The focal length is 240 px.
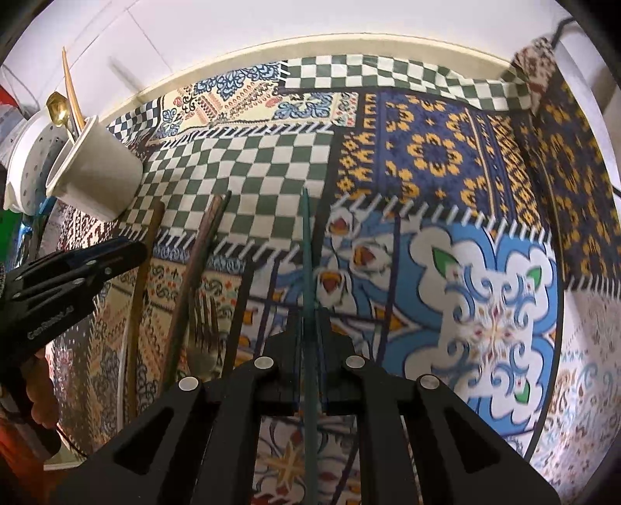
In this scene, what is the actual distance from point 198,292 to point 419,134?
19.6 centimetres

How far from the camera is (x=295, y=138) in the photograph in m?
0.169

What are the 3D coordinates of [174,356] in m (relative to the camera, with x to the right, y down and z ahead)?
(-0.090, 0.069, 0.138)

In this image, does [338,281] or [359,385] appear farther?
[338,281]

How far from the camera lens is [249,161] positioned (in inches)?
6.77

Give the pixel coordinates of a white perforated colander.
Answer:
(27, 167)

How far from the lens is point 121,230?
19.1 cm

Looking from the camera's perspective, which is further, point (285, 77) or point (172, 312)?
point (285, 77)

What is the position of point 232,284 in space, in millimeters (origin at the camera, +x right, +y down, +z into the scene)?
(-44, 17, 145)

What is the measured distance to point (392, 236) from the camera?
5.12 inches

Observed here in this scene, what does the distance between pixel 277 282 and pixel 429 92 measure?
0.209m

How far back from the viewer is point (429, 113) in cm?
15.2

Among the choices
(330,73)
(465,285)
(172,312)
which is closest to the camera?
(465,285)

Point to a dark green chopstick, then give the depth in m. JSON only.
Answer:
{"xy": [309, 272], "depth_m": 0.131}

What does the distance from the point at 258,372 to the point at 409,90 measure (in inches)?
9.20

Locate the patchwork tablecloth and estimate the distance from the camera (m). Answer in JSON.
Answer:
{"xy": [446, 155], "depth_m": 0.139}

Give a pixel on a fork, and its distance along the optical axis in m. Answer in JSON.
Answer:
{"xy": [202, 334], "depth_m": 0.139}

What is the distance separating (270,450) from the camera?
109 mm

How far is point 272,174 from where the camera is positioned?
6.41 inches

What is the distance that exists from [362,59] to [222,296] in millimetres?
240

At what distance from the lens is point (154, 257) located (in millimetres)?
168
